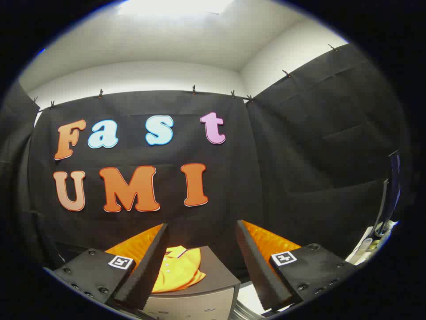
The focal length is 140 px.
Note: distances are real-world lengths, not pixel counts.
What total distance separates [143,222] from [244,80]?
8.049 ft

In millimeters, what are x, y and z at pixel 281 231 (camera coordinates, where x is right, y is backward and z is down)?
(539, -871, 628)

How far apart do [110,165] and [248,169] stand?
101.0cm

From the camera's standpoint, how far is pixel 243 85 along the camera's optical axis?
1.94 metres

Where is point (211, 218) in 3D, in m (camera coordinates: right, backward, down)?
(-0.005, -0.920, 0.461)

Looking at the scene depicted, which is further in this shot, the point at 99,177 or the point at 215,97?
the point at 215,97

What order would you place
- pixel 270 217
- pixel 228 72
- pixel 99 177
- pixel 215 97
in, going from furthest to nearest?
1. pixel 228 72
2. pixel 215 97
3. pixel 270 217
4. pixel 99 177

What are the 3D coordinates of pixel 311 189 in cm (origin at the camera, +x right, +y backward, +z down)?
(65.8, -75.5, 22.0)

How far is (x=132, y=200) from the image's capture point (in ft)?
2.49

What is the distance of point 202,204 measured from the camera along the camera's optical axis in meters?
0.92

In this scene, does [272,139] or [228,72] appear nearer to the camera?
[272,139]

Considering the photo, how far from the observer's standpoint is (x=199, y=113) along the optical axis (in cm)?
107.5

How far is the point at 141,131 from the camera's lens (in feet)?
2.88

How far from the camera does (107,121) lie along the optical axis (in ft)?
2.60

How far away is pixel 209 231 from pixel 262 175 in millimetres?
649

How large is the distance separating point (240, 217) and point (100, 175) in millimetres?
1058

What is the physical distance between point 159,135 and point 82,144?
2.010ft

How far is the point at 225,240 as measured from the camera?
0.91 m

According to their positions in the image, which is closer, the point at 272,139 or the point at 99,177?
the point at 99,177

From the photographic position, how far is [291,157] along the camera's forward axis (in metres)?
0.92

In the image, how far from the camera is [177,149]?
94.2 centimetres

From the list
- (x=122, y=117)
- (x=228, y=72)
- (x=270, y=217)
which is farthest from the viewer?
(x=228, y=72)

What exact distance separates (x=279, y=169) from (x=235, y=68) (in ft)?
7.09
